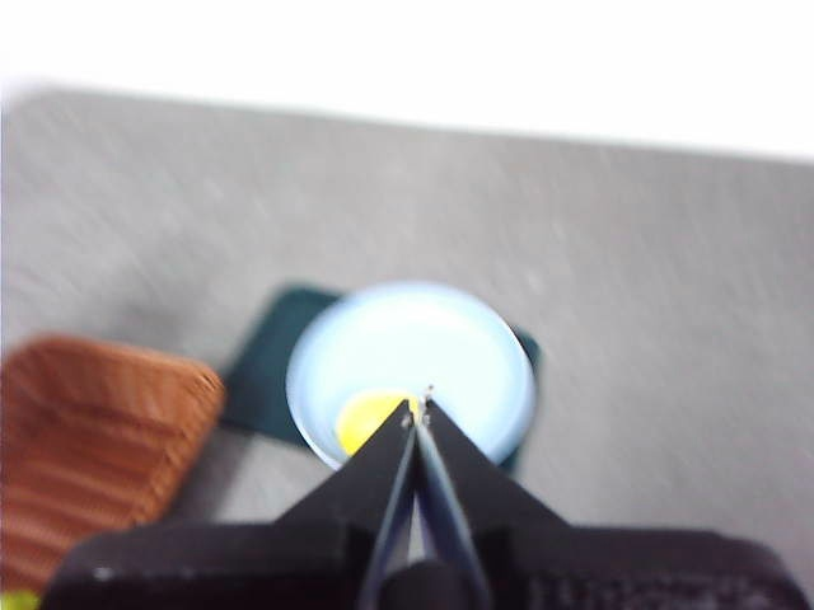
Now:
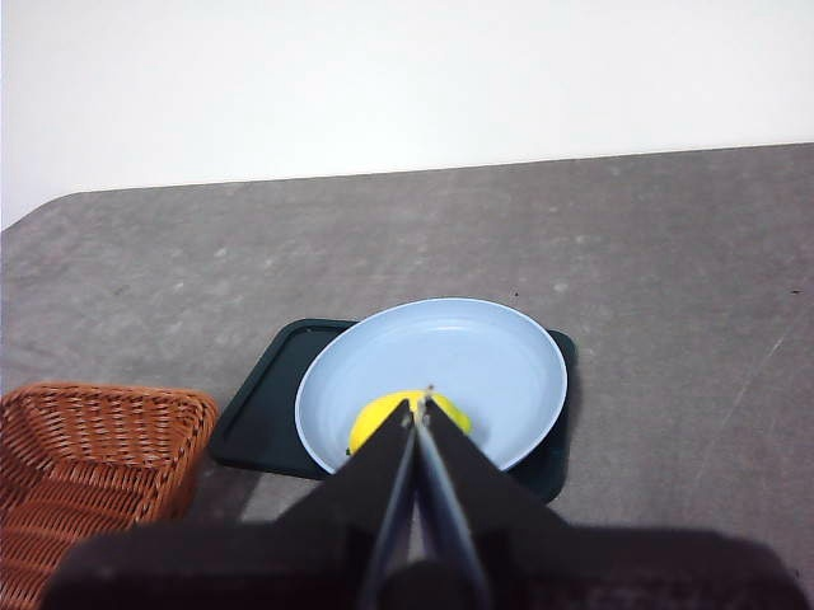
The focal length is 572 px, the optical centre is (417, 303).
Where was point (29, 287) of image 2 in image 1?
[17, 201]
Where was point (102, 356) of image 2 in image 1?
[99, 293]
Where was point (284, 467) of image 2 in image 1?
[273, 432]
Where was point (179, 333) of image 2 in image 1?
[175, 279]
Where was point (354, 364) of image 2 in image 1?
[342, 343]
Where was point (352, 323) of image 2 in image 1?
[341, 295]
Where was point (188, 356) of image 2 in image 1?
[184, 306]
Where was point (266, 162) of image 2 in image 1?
[260, 87]
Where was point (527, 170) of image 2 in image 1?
[521, 141]
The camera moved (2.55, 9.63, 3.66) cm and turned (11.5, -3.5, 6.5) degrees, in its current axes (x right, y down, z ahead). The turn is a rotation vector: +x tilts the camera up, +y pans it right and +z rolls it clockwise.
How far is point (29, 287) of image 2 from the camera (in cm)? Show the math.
In image 1: (17, 201)
Lens distortion: small
Corrected for the turn = (17, 201) rotated by (-11.5, 3.5, -6.5) degrees = (68, 360)
Disparity in y = 360 - 287 = 73 px
Pixels from centre = 360 - 303 = 57 px
Depth = (focal length * move down - pixels from centre * move ahead) / disparity = (572 * 9.63 - 57 * 3.66) / 73 = (5508.36 - 208.62) / 73 = 5299.74 / 73 = 72.6 cm
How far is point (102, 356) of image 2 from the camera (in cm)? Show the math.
In image 1: (99, 293)
Lens distortion: small
Corrected for the turn = (99, 293) rotated by (-11.5, 3.5, -6.5) degrees = (144, 441)
Disparity in y = 441 - 356 = 85 px
Pixels from centre = 441 - 303 = 138 px
Depth = (focal length * move down - pixels from centre * move ahead) / disparity = (572 * 9.63 - 138 * 3.66) / 85 = (5508.36 - 505.08) / 85 = 5003.28 / 85 = 58.9 cm
